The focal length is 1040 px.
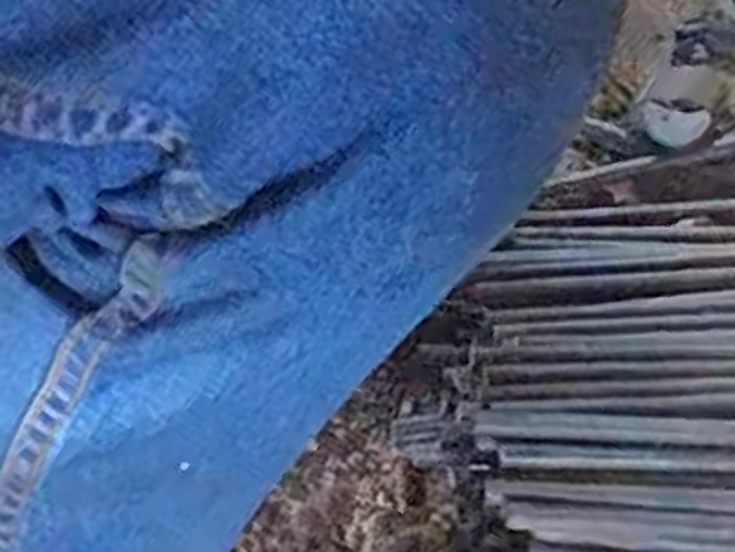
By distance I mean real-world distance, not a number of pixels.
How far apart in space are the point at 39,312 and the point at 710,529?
1.071 feet

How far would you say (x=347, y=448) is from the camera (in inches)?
23.45

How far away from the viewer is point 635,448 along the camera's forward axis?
1.543 ft

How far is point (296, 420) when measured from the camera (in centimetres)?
28.6

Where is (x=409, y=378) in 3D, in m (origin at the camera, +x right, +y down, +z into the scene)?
(0.025, 0.060, 0.605)

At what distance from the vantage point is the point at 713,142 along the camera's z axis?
2.272 feet

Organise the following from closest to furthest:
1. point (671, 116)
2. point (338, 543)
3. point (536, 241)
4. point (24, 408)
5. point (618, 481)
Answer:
point (24, 408) → point (618, 481) → point (338, 543) → point (536, 241) → point (671, 116)

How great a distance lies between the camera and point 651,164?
68.7cm

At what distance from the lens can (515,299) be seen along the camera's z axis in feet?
1.912

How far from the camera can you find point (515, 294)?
0.585m

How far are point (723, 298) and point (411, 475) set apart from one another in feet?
0.656

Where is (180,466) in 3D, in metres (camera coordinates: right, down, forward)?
(-0.052, 0.053, 0.291)

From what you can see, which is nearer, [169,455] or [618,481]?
[169,455]

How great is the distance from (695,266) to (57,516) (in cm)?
41.8

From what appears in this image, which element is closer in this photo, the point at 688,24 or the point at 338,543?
the point at 338,543

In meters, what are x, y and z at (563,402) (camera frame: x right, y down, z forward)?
(0.092, 0.060, 0.488)

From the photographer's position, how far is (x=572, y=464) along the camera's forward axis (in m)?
0.465

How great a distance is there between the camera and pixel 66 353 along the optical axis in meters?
0.248

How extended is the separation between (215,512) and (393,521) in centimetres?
26.6

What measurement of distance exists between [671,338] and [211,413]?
344 mm

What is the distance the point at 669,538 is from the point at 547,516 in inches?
2.22

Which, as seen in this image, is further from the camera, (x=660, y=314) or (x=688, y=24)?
(x=688, y=24)

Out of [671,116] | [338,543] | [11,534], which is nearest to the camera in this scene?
[11,534]
